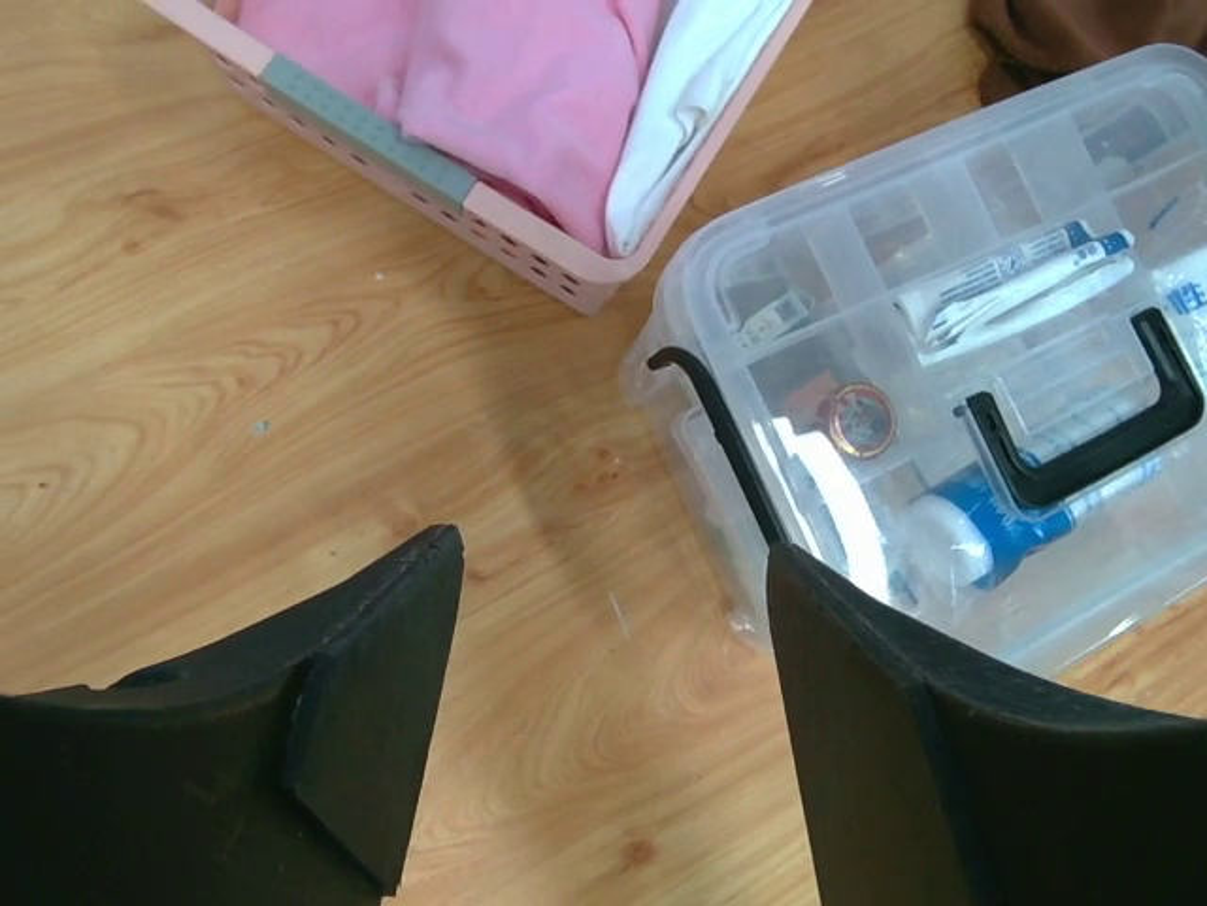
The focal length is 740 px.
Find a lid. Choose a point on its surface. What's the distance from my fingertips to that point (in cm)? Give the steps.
Where the fingertips would meet: pixel (611, 551), depth ≈ 14.9 cm
Lid: pixel (949, 335), depth ≈ 22.6 cm
Ahead = object depth − fingertip depth = 22.6 − 14.9 = 7.7 cm
Right of the fingertips ≈ 10.4 cm
Down from the fingertips ≈ -5.7 cm
Distance = √(ahead² + right² + down²) = √(7.7² + 10.4² + (-5.7)²) = 14.1 cm
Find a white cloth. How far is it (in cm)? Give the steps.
Pixel: (713, 38)
Opposite edges: (643, 90), (708, 131)
Span in the image = √((708 − 643)² + (131 − 90)²) = 77 px
Real span ≈ 3.0 cm
Distance from the camera = focal length × real span / span in the image = 740 × 3.0 / 77 = 28.8 cm
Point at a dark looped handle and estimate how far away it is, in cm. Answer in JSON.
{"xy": [1041, 486], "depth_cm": 22.3}
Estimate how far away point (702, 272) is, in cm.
21.6
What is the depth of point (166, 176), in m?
0.317
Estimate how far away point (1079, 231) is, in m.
0.239
